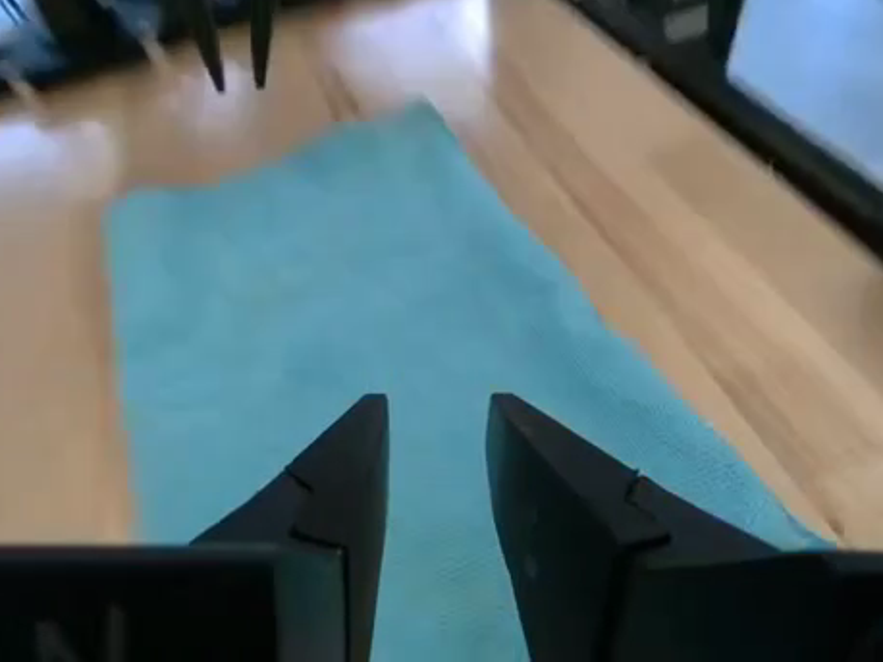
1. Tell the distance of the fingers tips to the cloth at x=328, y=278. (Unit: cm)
19.8 centimeters
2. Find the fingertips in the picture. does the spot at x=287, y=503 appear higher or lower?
lower
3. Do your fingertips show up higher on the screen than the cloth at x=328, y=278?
no
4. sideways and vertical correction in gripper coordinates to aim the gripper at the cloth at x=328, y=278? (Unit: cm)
3.5 centimeters to the left, 2.8 centimeters down
